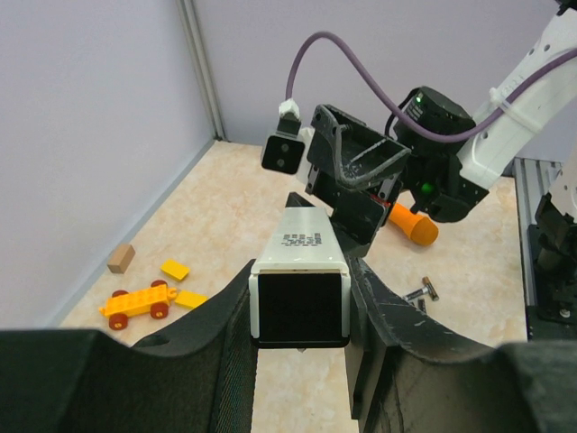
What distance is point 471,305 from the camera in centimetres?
58.7

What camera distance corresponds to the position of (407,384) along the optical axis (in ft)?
0.21

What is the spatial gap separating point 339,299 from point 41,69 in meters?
0.65

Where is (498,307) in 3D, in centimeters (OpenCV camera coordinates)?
(32.2, 13.9, 58.0)

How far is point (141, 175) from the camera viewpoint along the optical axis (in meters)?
0.82

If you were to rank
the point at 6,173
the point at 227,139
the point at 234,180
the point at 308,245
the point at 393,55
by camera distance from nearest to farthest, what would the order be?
1. the point at 308,245
2. the point at 6,173
3. the point at 393,55
4. the point at 234,180
5. the point at 227,139

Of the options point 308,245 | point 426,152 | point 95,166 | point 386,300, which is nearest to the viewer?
point 386,300

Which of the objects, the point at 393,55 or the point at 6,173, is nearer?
the point at 6,173

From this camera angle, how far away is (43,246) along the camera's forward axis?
24.93 inches

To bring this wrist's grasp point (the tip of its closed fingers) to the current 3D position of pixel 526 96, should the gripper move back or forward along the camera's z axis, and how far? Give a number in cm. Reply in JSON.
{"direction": "forward", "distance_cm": 22.2}

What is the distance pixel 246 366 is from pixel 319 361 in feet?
1.61

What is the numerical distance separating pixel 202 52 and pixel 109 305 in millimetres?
601

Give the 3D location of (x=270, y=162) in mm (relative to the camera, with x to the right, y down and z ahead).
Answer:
(-19, -58, 422)

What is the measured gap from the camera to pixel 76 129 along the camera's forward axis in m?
0.66

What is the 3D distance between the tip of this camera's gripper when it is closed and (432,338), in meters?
0.08

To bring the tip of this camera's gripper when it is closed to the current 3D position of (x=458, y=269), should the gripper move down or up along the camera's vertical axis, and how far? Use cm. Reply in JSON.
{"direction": "down", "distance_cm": 6.9}

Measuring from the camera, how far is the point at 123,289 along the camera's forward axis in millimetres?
688

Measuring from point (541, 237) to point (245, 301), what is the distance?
65.3 centimetres

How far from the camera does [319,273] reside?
110 mm

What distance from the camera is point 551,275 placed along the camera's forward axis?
0.57 metres

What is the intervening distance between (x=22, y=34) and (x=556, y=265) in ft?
2.74

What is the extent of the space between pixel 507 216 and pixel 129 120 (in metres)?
0.74

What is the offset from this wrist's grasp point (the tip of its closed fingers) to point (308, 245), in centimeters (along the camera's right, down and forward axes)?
(0.0, -0.9, -1.5)

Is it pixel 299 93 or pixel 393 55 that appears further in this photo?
pixel 299 93

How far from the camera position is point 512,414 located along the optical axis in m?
0.04

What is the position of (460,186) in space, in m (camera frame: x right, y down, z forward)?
(0.190, -0.033, 0.421)

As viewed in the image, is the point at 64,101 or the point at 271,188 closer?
the point at 64,101
